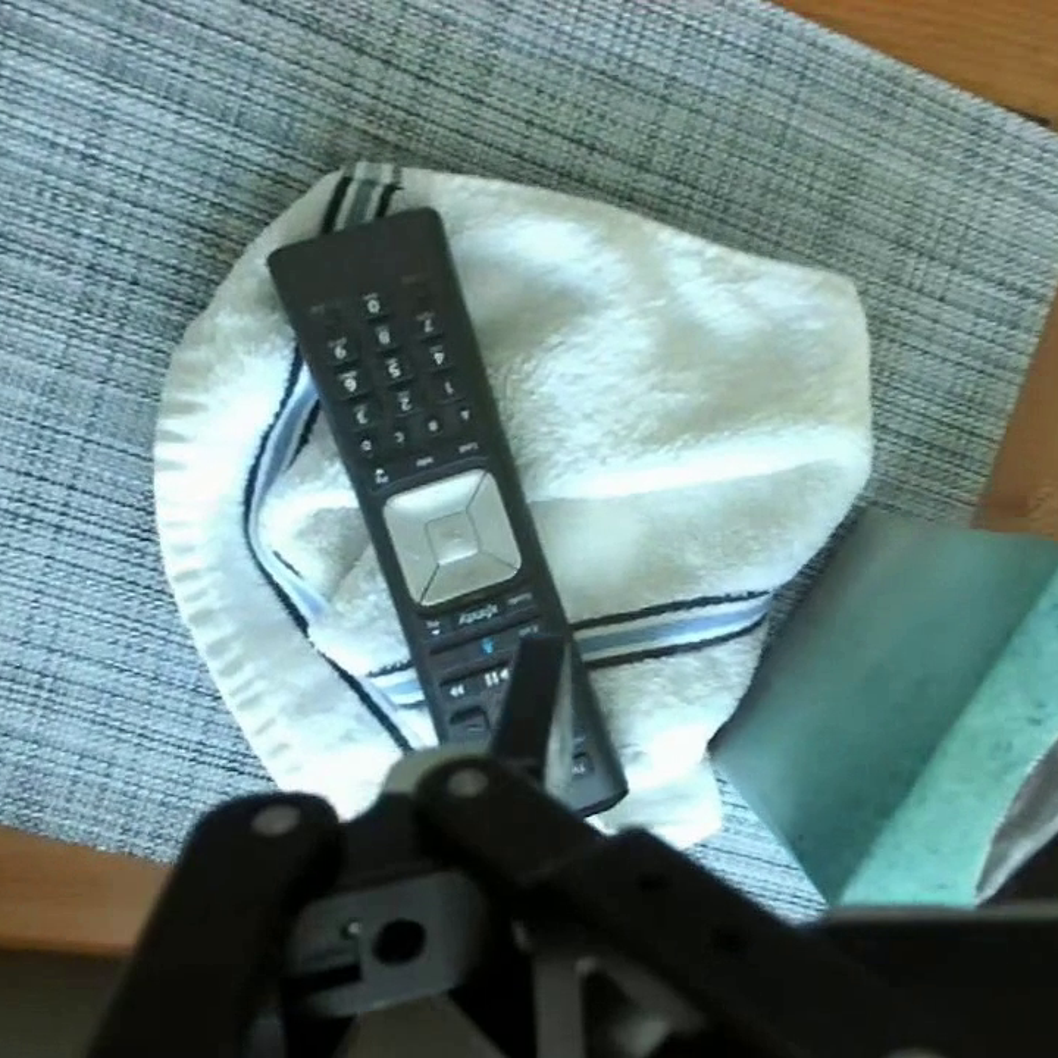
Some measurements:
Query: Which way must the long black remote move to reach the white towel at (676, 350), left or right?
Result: right
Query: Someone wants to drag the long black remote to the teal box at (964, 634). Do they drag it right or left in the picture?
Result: right
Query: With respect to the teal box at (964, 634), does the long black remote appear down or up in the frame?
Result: up
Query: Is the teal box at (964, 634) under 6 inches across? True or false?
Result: true
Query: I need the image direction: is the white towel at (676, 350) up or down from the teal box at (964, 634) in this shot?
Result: up
